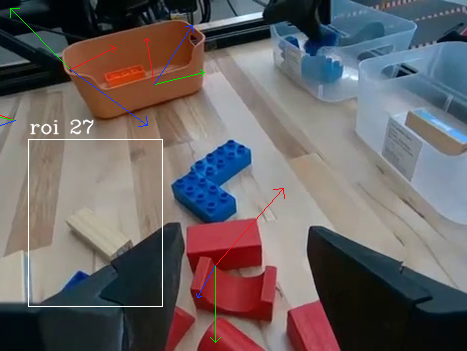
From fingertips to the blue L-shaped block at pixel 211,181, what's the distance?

roughly 23.8 centimeters

